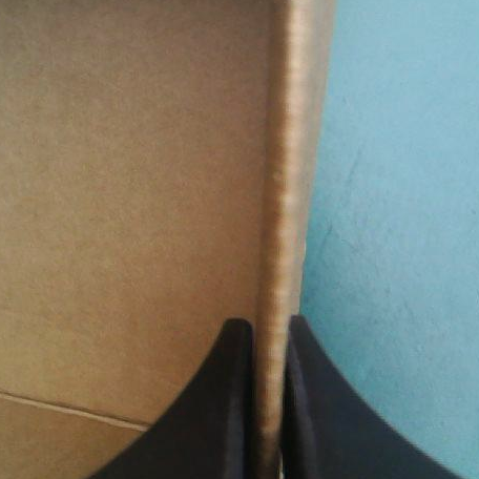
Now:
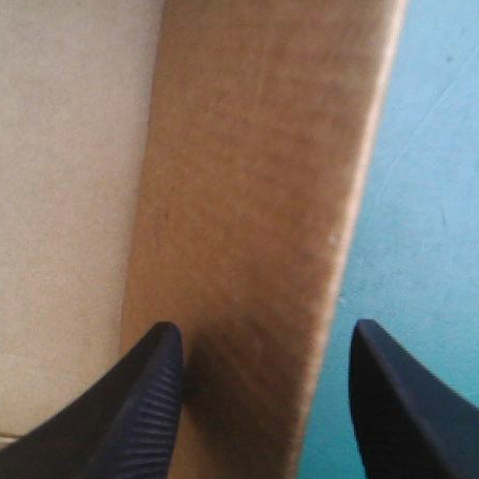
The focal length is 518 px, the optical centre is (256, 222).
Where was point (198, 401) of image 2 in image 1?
moved
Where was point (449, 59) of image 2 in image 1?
[473, 206]
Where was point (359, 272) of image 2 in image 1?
[426, 329]
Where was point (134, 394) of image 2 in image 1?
on the gripper
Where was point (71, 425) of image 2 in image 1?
on the gripper
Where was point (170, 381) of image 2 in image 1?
on the gripper
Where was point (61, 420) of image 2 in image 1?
on the gripper
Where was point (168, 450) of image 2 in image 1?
on the gripper
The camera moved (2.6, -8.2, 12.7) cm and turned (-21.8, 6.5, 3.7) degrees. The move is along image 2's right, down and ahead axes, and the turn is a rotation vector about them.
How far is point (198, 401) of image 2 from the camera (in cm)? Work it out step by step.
Same point in image 1: it moved, so can't triangulate
Estimated depth ~ 12.6 cm
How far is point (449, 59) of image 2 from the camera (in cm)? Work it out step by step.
Same point in image 1: (473, 206)
Lens distortion: small
With the camera's turn undone = (473, 206) rotated by (21.8, -6.5, -3.7) degrees = (415, -12)
Shift in y = -12 - 59 = -71 px
Pixels from centre = -12 - 222 = -234 px
Depth = (focal length * move down - pixels from centre * move ahead) / shift = (518 * (-8.2) - (-234) * 12.7) / (-71) = (-4247.6 - (-2971.8)) / (-71) = -1275.8 / (-71) = 18.0 cm
